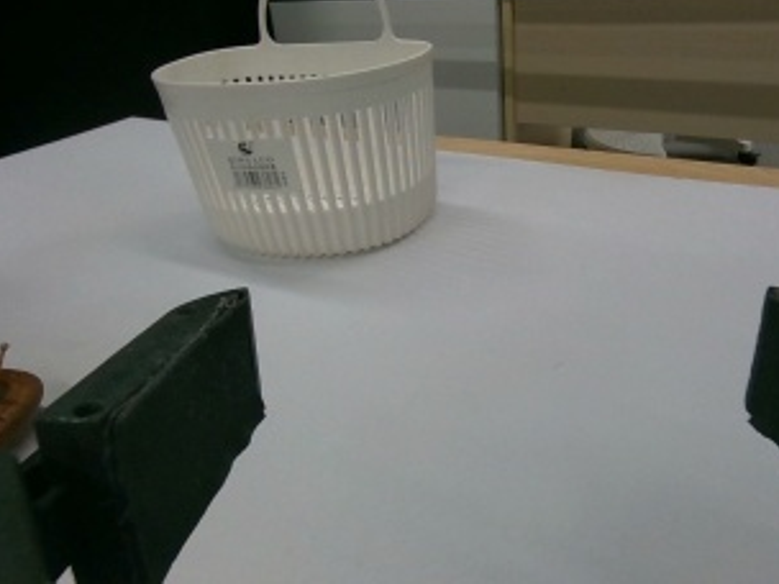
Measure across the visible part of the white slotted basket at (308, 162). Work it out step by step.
True span ~ 14.4 cm
Edge pixels: (167, 113), (434, 113)
Span in the image = 434 - 167 = 267 px
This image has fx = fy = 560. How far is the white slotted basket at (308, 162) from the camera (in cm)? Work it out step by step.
Distance from the camera = focal length * true span / span in the image = 560 * 14.4 / 267 = 30.2 cm
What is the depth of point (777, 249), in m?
0.29
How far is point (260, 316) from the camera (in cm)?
27.5
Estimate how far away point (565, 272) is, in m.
0.29
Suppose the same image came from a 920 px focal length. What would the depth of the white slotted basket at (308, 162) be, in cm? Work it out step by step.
Distance from the camera = focal length * true span / span in the image = 920 * 14.4 / 267 = 49.6 cm
